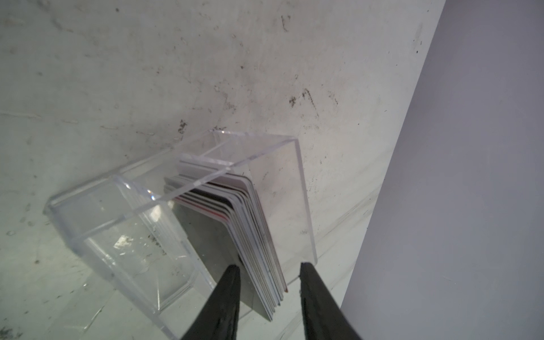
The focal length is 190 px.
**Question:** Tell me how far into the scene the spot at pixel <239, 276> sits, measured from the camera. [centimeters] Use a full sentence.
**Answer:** The z-distance from the camera to the spot at pixel <239, 276> is 9.4 centimeters.

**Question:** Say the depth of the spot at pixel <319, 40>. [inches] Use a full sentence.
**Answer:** Looking through the camera, the spot at pixel <319, 40> is about 6.7 inches away.

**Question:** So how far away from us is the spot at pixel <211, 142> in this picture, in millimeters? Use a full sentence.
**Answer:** The depth of the spot at pixel <211, 142> is 137 millimeters.

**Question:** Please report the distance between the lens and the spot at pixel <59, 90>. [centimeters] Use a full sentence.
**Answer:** The distance from the camera to the spot at pixel <59, 90> is 8.8 centimeters.

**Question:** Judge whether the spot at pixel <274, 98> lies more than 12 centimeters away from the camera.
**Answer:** Yes.

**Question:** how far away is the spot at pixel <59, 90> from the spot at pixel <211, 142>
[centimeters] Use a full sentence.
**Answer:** The distance from the spot at pixel <211, 142> to the spot at pixel <59, 90> is 7.6 centimeters.

